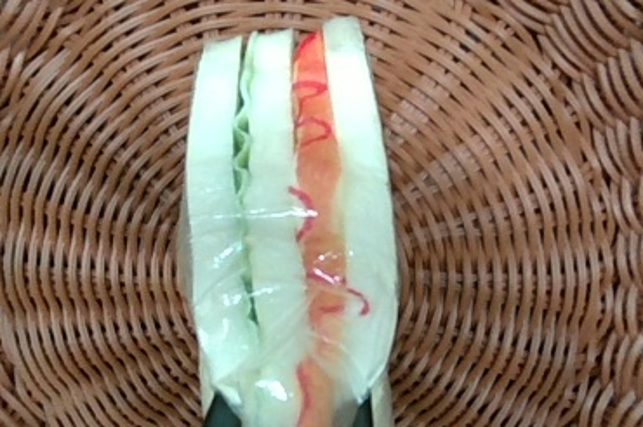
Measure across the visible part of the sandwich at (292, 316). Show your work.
True size ≈ 4.5 cm
Edges: (195, 325), (396, 307)
Size in pixels = √((396 − 195)² + (325 − 307)²) = 202 px
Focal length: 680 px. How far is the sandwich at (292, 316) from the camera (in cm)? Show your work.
Distance from the camera = focal length × true size / size in pixels = 680 × 4.5 / 202 = 15.1 cm
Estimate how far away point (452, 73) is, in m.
0.212
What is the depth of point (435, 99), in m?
0.213
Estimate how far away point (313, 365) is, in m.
0.145
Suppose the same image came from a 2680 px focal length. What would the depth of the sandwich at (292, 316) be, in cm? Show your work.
Distance from the camera = focal length × true size / size in pixels = 2680 × 4.5 / 202 = 59.7 cm
